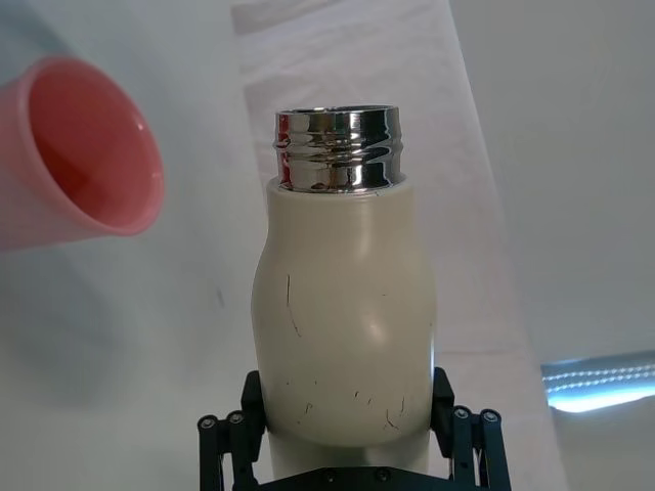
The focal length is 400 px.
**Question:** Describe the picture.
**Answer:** A black gripper holds a scratched cream bottle with a shiny metal neck above a pale surface, with a pink cup to the left and a bright light at the right.

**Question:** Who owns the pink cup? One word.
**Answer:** Unknown

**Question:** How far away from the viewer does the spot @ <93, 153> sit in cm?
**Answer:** roughly 18.1 centimeters

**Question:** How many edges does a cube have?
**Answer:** A cube has twelve edges.

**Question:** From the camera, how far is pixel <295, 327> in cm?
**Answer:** roughly 12.4 centimeters

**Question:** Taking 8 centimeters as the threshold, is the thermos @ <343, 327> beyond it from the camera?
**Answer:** yes

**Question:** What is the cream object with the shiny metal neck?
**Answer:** It is a bottle without a cap.

